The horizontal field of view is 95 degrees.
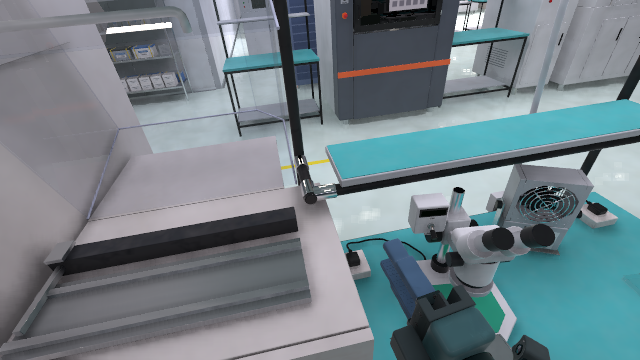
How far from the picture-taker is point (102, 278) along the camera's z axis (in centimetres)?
54.4

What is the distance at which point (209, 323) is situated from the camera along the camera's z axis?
468 mm

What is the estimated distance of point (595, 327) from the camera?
70.6cm

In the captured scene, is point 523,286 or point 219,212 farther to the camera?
point 523,286

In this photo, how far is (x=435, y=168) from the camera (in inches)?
26.68

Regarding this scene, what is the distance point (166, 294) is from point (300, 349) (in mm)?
253

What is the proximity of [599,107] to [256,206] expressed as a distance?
3.345 ft

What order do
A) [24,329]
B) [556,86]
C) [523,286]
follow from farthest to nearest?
[556,86]
[523,286]
[24,329]

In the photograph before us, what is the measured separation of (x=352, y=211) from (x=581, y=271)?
1525 mm

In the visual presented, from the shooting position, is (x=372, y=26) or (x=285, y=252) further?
(x=372, y=26)

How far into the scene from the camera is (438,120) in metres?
3.512

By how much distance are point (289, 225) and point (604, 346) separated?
0.772m

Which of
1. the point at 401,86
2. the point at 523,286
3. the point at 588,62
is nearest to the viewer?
the point at 523,286

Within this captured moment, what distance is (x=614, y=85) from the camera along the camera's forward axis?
4.045 metres

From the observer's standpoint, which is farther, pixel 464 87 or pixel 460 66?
pixel 460 66

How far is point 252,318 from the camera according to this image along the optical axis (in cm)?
47.4

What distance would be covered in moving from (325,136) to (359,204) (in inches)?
49.87

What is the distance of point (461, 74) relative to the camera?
491.3 centimetres

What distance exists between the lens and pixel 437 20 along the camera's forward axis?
3043 millimetres

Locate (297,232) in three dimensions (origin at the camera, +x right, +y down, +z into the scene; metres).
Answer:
(-0.048, 0.112, 0.627)

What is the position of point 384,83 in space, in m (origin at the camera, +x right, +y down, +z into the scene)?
(0.734, -1.098, 3.335)

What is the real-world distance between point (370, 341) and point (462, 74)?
5.420 meters

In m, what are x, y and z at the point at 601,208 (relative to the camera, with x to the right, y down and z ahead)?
(0.919, 0.093, 0.956)
